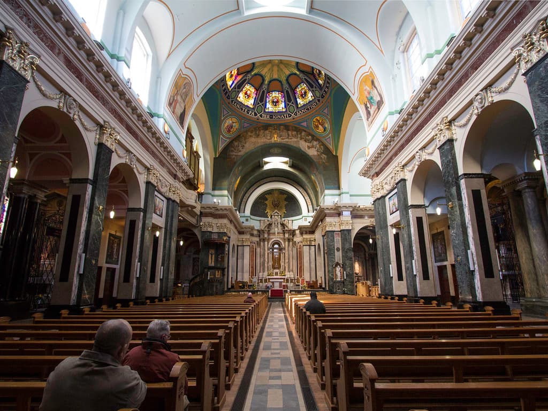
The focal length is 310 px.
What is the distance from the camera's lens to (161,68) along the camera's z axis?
12047 millimetres

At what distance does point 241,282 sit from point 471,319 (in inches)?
915

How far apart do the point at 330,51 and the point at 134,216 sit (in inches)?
433

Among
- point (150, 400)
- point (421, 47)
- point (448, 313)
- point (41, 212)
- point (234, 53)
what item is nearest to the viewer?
point (150, 400)

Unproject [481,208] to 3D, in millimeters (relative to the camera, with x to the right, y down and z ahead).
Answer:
(5027, 78, 7504)

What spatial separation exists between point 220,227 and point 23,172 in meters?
13.5

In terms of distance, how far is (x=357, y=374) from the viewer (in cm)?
336

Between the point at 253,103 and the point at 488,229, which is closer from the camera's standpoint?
the point at 488,229

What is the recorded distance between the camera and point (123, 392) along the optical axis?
5.69 feet

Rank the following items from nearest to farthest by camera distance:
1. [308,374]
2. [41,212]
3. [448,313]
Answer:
[308,374]
[448,313]
[41,212]

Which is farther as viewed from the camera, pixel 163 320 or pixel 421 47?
pixel 421 47

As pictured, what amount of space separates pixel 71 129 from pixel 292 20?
1016cm

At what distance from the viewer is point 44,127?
8.44 metres

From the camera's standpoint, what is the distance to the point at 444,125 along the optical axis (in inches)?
328

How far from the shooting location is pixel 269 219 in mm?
33000

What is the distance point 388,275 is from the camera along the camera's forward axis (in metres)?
12.6

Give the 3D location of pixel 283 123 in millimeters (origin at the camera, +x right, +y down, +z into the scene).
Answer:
(752, -6258, 23562)

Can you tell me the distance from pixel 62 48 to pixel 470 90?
9324mm

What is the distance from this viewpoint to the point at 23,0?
5.59 meters

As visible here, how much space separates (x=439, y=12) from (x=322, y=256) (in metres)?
17.7

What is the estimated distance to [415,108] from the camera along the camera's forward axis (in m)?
9.71

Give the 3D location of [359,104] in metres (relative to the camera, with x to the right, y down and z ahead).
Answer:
(4.13, -4.90, 15.03)

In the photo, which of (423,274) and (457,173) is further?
(423,274)
